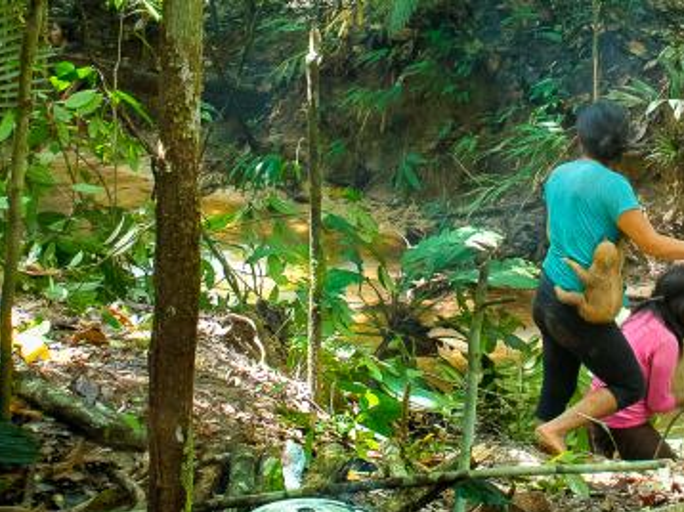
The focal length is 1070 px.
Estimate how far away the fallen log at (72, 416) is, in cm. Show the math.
Opposite edges: (14, 386), (146, 443)
Actual size: about 42.8 cm
Size in pixels = sqrt((146 - 14)^2 + (443 - 386)^2) = 144 px
Depth = focal length * actual size / size in pixels = 1070 * 42.8 / 144 = 318.0 cm
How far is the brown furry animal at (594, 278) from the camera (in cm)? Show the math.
Opposite edges: (602, 241), (602, 323)
Actual size: about 33.0 cm
Size in pixels = 323 - 241 = 82 px
Depth = focal length * actual size / size in pixels = 1070 * 33.0 / 82 = 430.6 cm
